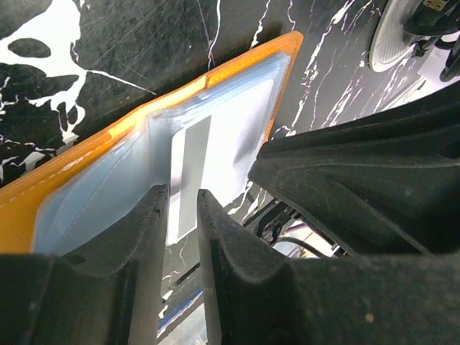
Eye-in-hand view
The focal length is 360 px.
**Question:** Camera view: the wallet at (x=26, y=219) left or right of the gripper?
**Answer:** Left

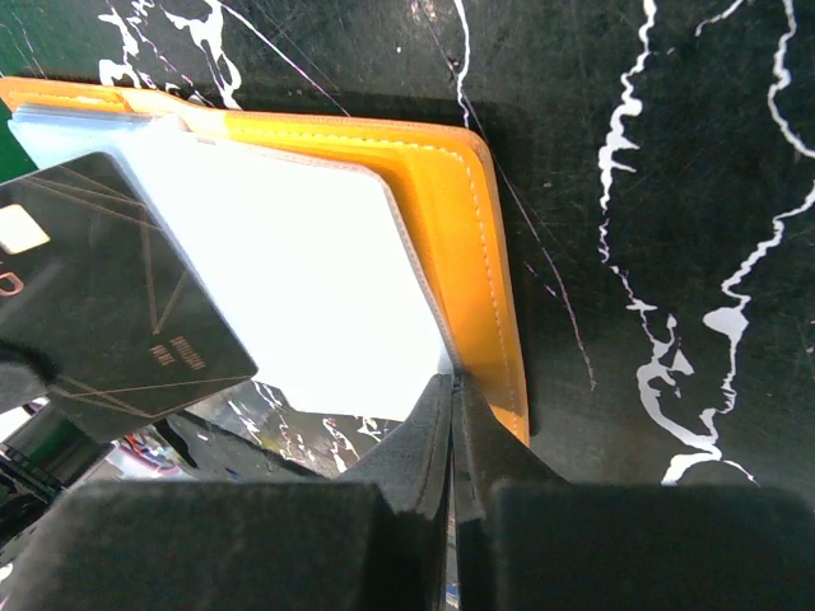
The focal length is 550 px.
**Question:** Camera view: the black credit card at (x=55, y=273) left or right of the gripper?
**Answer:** Left

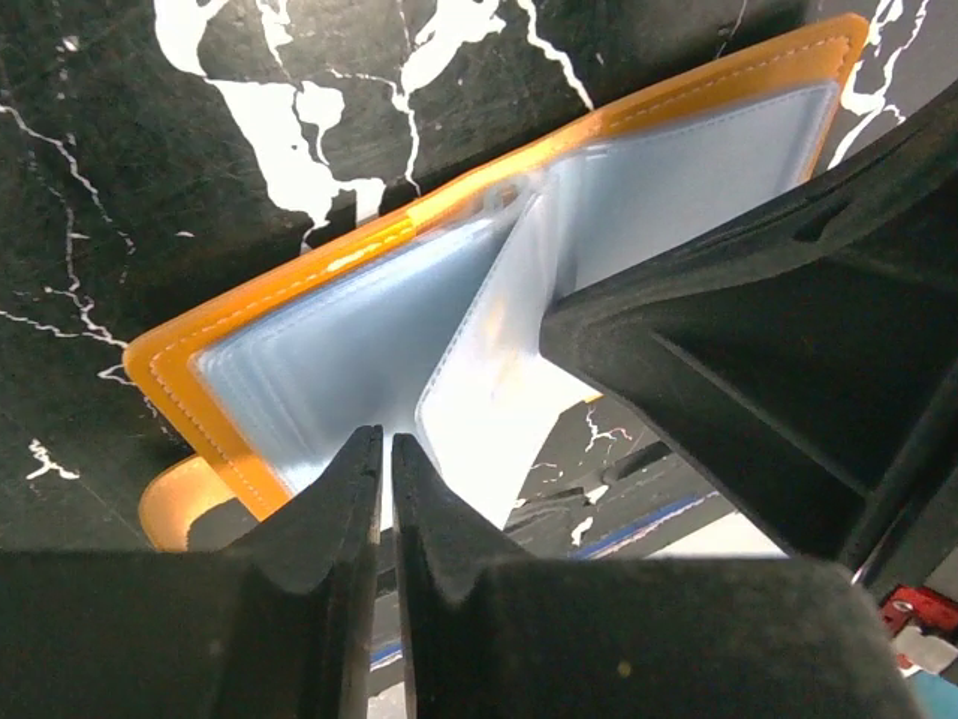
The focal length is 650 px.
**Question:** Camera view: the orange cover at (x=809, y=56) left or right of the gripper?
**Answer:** Right

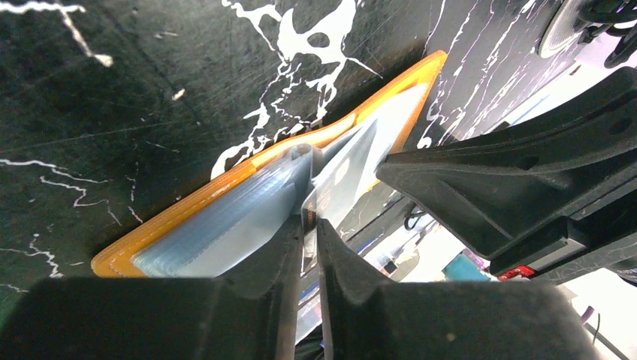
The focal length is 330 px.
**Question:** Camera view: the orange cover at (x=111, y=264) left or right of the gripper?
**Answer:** Left

